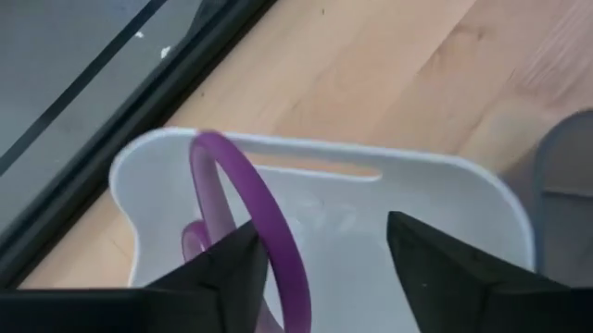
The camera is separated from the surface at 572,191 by 15.6cm.
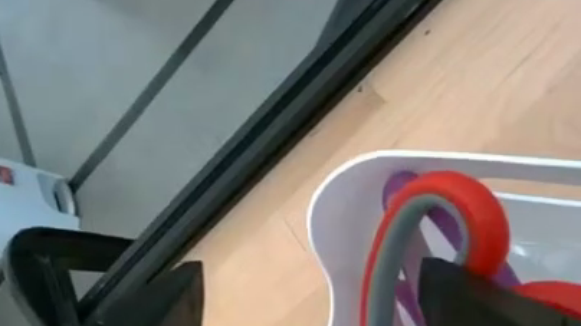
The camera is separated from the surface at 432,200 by 10.7cm.
